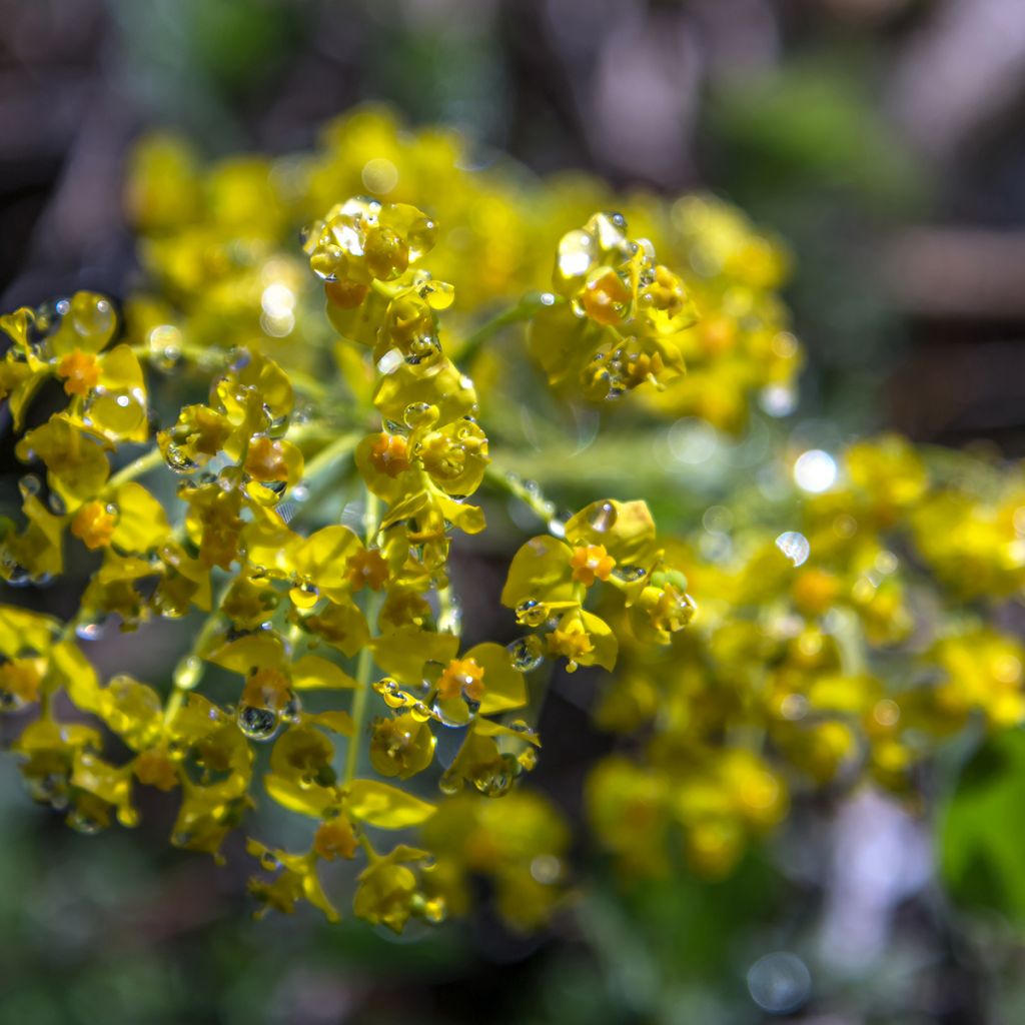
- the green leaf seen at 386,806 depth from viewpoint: 5 inches
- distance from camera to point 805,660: 5 inches
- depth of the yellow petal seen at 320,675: 4 inches
